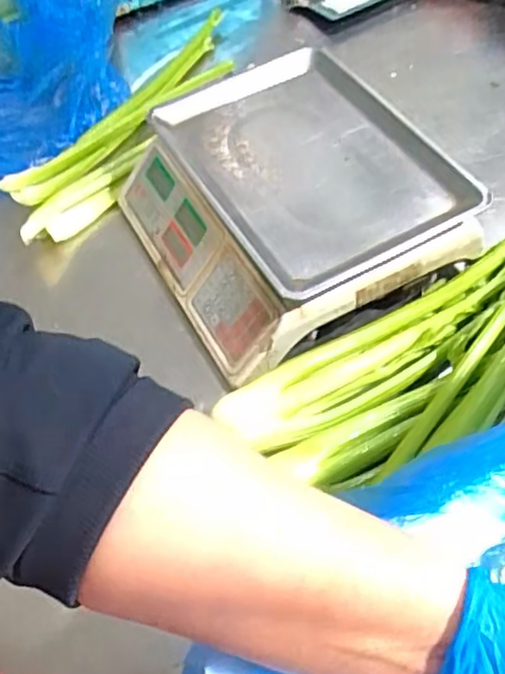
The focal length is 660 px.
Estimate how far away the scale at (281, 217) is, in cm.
74.7
